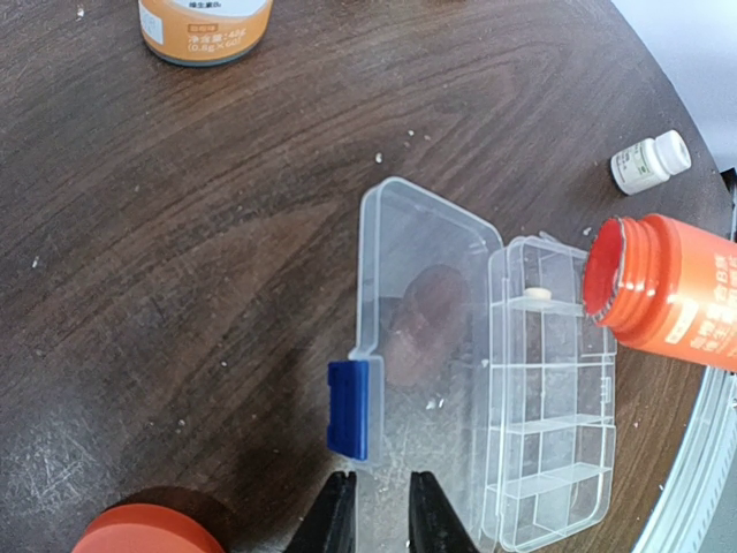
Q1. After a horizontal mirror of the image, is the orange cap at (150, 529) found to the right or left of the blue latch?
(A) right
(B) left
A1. A

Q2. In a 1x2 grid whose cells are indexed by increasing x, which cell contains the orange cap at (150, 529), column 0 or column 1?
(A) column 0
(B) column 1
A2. A

